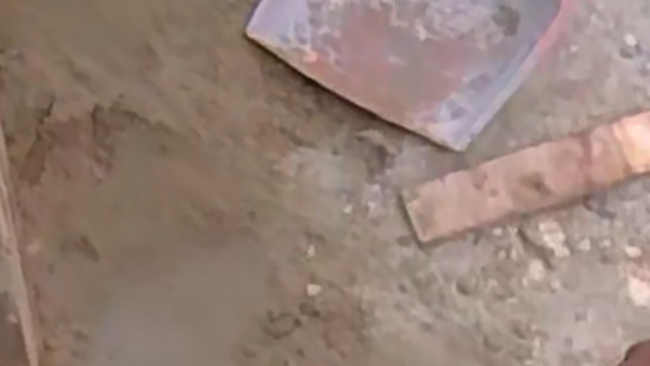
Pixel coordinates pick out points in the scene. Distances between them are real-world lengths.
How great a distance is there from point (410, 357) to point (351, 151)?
12.55 inches

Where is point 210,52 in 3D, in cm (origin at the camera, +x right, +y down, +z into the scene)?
(-17.0, -19.4, 177.1)

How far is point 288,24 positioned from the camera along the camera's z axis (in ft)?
5.80

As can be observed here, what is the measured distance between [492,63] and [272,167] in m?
0.37

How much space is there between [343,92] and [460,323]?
39.1 centimetres

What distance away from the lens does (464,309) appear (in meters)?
1.58

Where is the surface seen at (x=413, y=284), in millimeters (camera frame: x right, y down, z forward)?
(114, 131, 1595)

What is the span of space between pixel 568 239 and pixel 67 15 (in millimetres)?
750

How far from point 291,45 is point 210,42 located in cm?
12.2

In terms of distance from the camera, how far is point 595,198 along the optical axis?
1.63 m

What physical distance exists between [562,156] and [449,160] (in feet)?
0.49

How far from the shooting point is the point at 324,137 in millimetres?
1739

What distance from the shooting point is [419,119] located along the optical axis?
1.70 m

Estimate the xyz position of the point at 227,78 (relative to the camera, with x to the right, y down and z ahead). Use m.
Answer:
(-0.146, -0.157, 1.779)

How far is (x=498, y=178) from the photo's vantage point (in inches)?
64.59

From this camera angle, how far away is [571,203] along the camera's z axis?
1.63m

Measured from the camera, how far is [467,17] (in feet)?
6.01

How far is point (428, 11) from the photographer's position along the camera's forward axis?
6.030ft

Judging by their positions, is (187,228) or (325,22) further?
(325,22)
